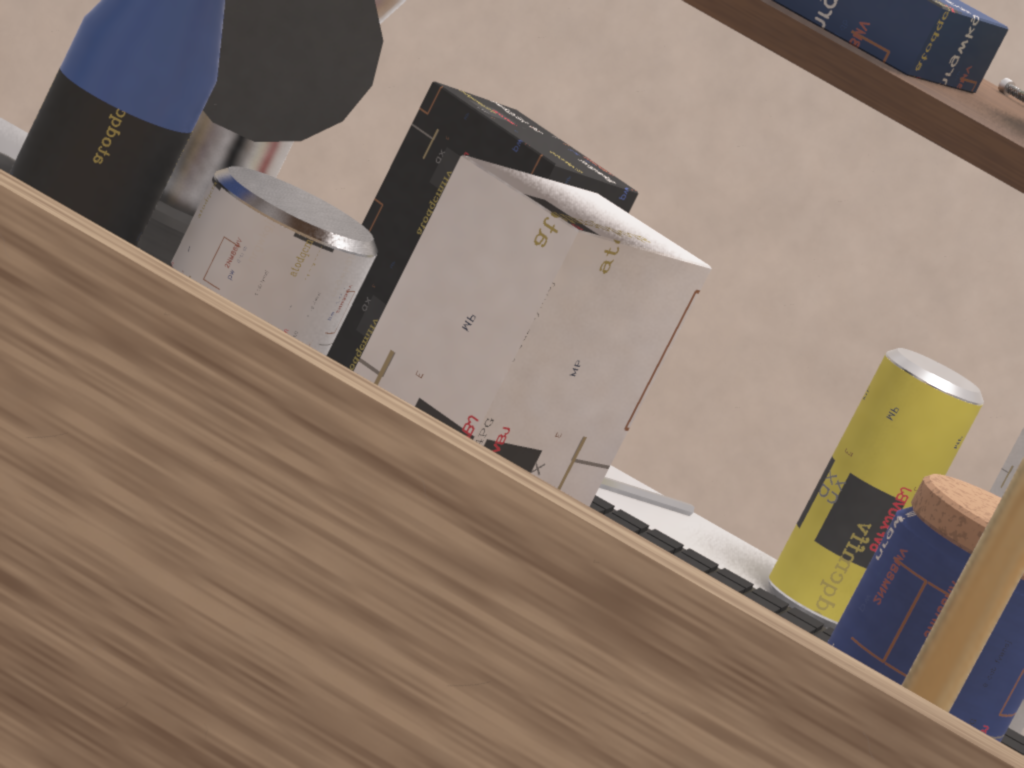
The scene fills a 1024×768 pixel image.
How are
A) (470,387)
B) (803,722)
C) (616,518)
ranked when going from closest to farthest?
(803,722) < (470,387) < (616,518)

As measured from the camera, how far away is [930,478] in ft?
5.997

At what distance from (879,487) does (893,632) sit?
32.2 cm

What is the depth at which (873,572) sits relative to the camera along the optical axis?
182.6 centimetres

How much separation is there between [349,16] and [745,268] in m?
2.532

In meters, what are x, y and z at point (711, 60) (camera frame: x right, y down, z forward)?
(0.209, -0.340, 4.631)

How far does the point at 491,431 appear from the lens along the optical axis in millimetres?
1749

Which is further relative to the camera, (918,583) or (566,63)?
(566,63)

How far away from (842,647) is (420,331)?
8.85 inches

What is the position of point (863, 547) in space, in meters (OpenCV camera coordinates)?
(0.170, 0.079, 2.129)

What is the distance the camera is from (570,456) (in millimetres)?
1794

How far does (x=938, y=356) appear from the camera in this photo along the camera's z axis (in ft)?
15.044

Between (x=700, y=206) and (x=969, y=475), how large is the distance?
40.0 cm

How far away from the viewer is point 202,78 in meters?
1.792

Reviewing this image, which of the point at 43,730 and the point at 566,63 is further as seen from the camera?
the point at 566,63

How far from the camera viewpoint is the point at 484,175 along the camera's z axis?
175.7cm

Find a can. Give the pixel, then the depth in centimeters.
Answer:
[873, 479], 212.3 centimeters

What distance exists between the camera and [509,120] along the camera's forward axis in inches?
79.58
